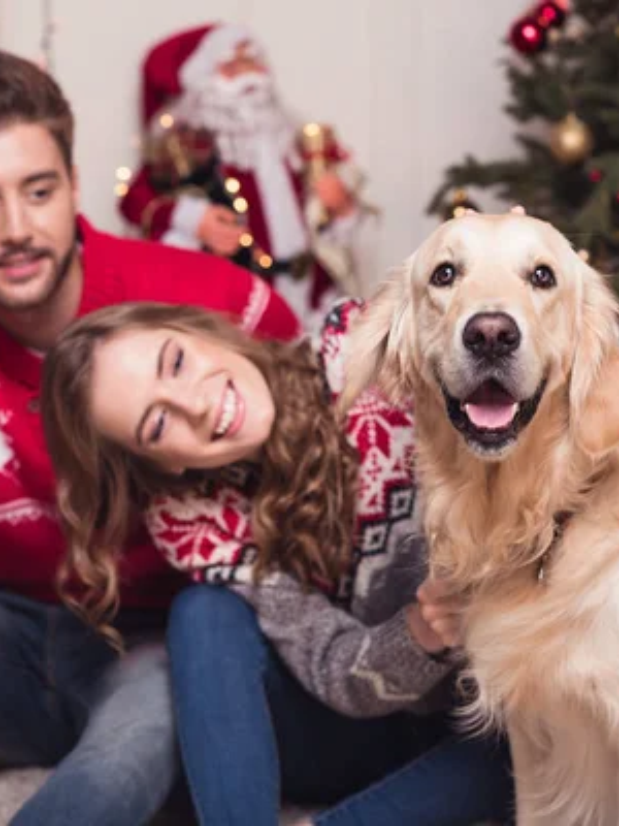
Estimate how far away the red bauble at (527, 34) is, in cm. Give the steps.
Edge pixels: (528, 17), (528, 56)
Physical span ≈ 8.2 cm
Span in the image = 56 - 17 = 39 px
Focal length ≈ 1400 px
Distance from the camera = focal length × physical span / span in the image = 1400 × 8.2 / 39 = 294.4 cm
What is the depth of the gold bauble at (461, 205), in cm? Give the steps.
Edge pixels: (446, 204), (477, 204)
Physical span ≈ 6.8 cm
Span in the image = 477 - 446 = 31 px
Distance from the camera = focal length × physical span / span in the image = 1400 × 6.8 / 31 = 307.1 cm
